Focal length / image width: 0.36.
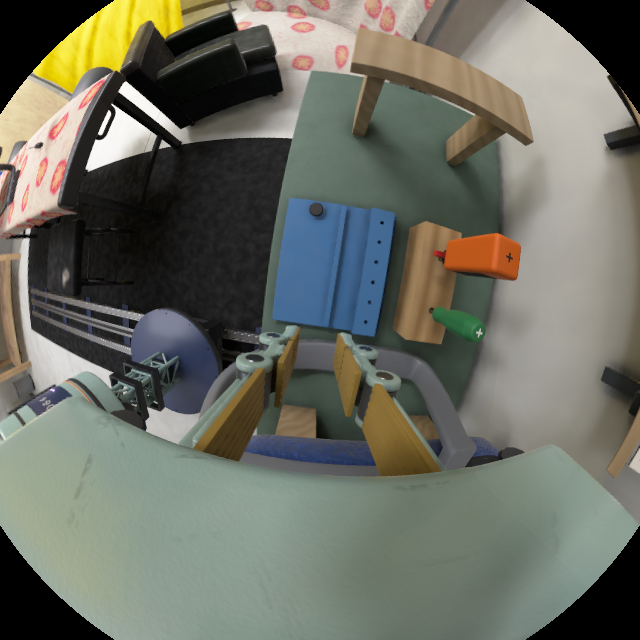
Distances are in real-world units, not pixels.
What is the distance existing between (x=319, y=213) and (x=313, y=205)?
1.7cm

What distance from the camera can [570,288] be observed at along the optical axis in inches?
7.91

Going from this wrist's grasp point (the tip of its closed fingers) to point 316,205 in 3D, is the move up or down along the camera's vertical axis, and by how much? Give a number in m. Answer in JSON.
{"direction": "up", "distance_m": 0.219}

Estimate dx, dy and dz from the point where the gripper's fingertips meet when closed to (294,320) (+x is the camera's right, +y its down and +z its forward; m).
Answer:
(-0.042, -0.029, 0.199)

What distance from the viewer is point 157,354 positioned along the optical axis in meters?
0.78

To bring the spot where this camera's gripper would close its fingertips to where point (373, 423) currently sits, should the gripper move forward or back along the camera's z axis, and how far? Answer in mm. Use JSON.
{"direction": "back", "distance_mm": 90}

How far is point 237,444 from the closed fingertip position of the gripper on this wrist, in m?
0.12

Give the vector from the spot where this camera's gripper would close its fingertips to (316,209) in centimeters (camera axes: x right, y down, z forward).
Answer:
(-0.3, -21.2, 15.1)

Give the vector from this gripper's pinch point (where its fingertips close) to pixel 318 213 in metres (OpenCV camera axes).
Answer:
(0.000, -0.205, 0.152)

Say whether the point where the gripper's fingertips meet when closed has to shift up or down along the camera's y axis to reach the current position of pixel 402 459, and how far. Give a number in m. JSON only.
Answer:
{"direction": "down", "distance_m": 0.024}

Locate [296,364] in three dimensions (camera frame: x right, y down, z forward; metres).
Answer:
(-0.042, 0.079, 0.400)

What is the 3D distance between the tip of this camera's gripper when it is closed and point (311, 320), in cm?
20.2

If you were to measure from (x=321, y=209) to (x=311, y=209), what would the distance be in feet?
0.05

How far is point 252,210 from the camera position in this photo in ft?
3.06

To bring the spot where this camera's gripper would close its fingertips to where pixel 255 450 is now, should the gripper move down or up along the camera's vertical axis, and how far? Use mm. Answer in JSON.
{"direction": "down", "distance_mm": 132}

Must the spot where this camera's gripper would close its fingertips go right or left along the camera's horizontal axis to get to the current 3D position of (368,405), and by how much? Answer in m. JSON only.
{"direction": "right", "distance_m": 0.030}

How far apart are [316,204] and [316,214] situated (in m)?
0.02

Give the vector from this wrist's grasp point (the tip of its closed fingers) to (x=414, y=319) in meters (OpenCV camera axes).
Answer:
(0.151, -0.030, 0.141)

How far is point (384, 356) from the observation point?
15.89 inches

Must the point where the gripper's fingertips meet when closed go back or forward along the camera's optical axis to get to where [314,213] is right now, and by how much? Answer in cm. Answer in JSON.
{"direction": "forward", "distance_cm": 15.2}
